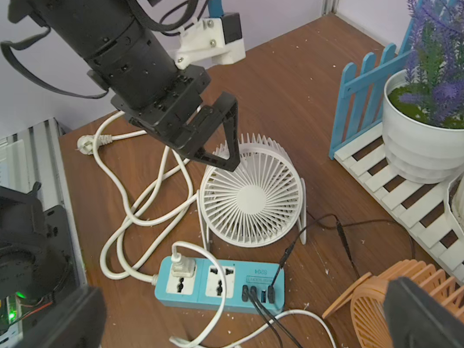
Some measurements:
Which way, left or right in the camera view, would the teal power strip need to slide to close the horizontal gap with the small orange fan seen at column 364, row 294? Answer in JSON.
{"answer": "right"}
If I nudge the white fan seen at column 252, row 200 closer to the small orange fan seen at column 364, row 294, which way does it travel in the photo, right or left? Answer in JSON.
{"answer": "right"}
If the image is covered over from the top downward, is the white fan seen at column 252, row 200 hidden before the teal power strip? Answer in JSON.
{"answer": "yes"}
